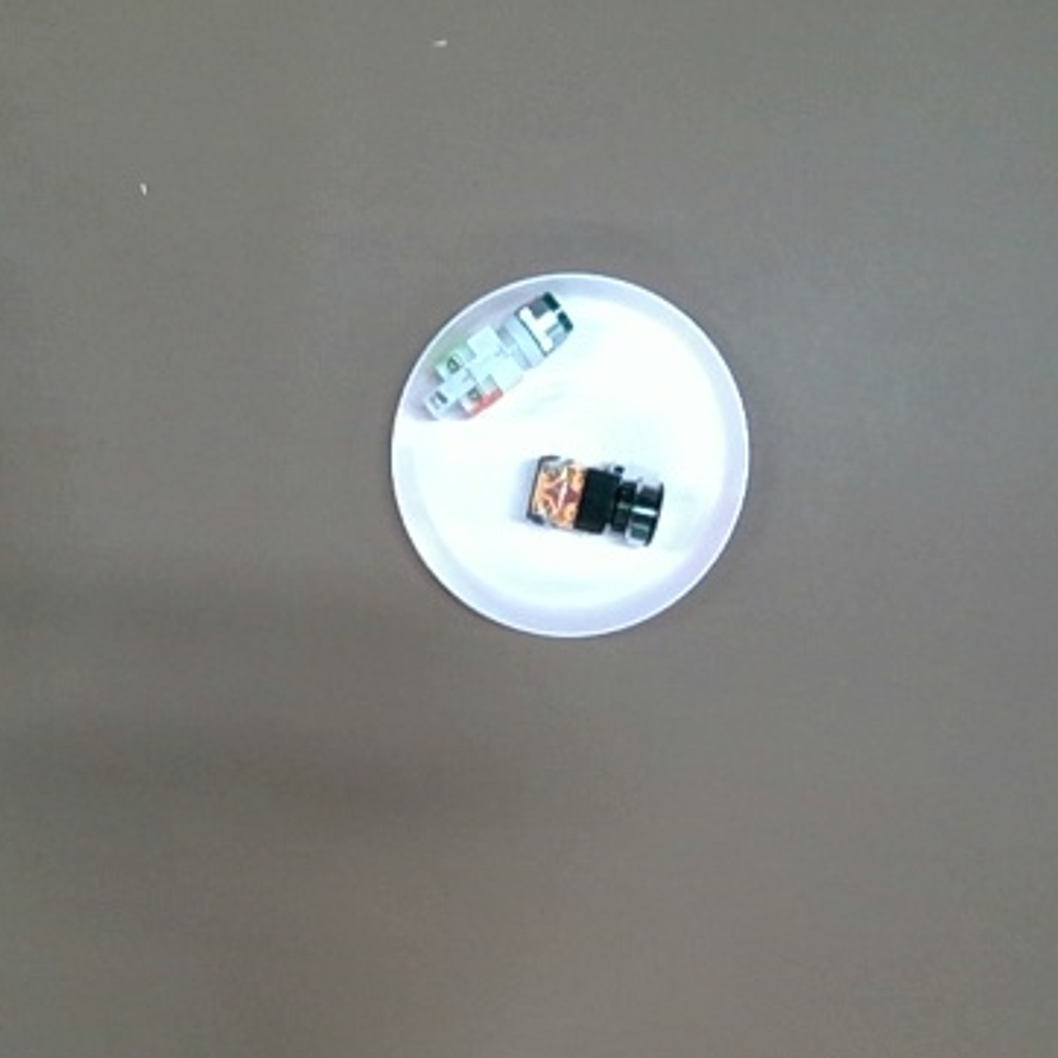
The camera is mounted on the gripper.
Edge to edge, how wide is the pink plate? 18.6 cm
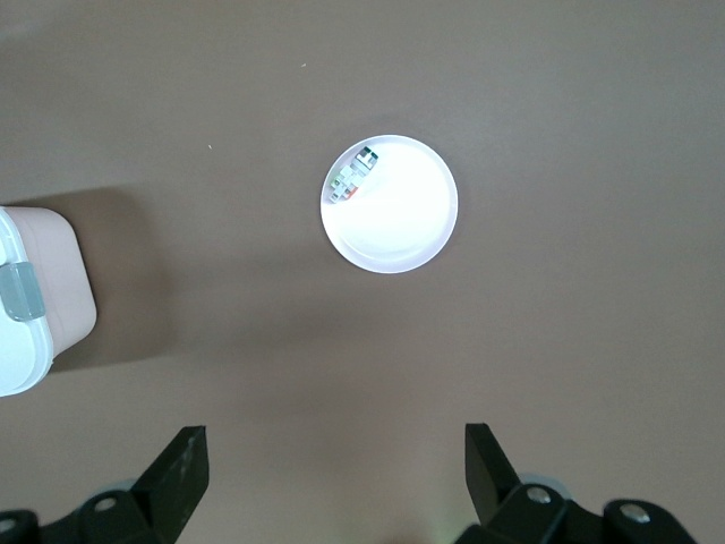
Edge to edge, how wide is the white plate? 18.5 cm
